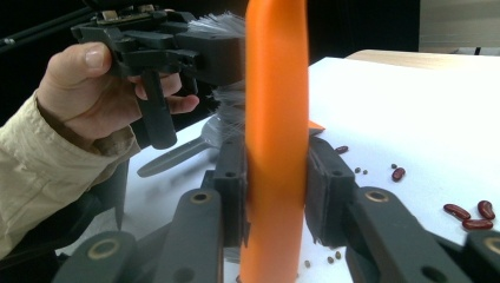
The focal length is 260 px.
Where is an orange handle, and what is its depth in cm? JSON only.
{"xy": [276, 122], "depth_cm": 8.1}
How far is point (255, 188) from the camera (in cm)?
8.8
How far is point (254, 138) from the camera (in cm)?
8.5
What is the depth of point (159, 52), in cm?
13.8
